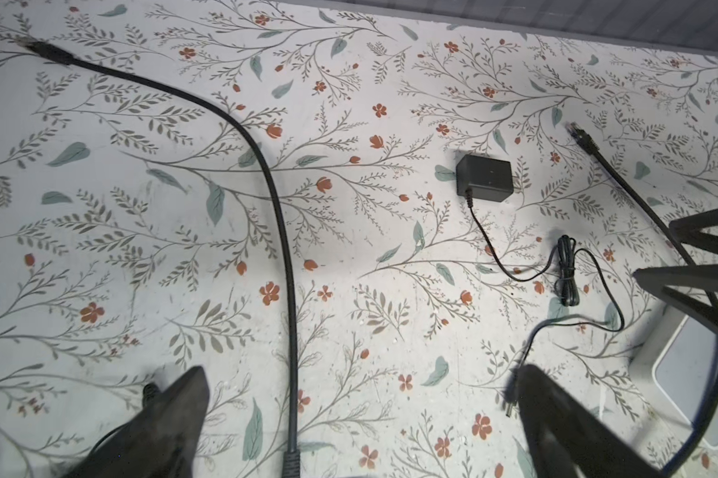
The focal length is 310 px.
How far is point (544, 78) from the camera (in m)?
0.42
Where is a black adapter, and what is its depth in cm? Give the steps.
Location: (484, 175)
Opposite edges: (456, 174), (513, 181)
Size in pixels = sqrt((513 - 456)^2 + (181 - 174)^2) = 57 px
True size: about 5.6 cm
Depth = focal length * true size / size in pixels = 310 * 5.6 / 57 = 30.5 cm
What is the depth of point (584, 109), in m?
0.41
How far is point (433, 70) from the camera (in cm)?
38.7
